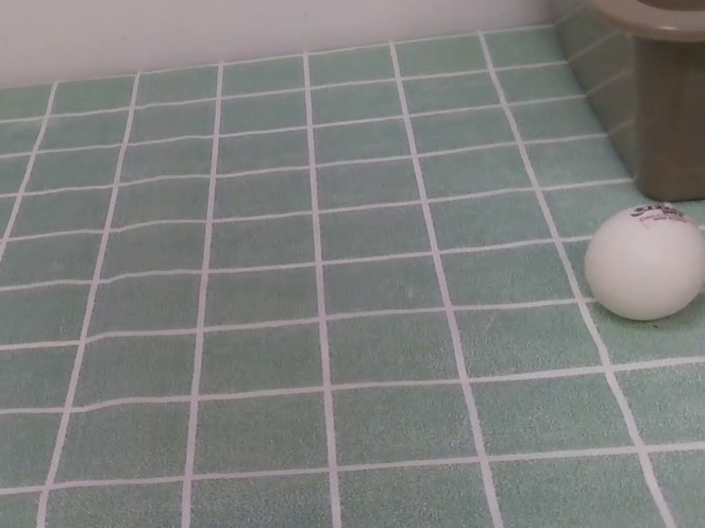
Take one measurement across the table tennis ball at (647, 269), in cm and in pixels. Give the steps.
Real size: about 3.9 cm
Endpoints: (647, 205), (647, 319)
Size in the image = 319 - 205 = 114 px
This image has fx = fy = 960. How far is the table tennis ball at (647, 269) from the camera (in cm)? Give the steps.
Depth = focal length * real size / size in the image = 960 * 3.9 / 114 = 32.8 cm
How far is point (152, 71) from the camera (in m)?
0.555
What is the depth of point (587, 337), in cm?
34.6
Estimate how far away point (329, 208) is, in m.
0.430
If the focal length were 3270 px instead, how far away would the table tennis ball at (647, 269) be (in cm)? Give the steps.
Depth = focal length * real size / size in the image = 3270 * 3.9 / 114 = 111.9 cm
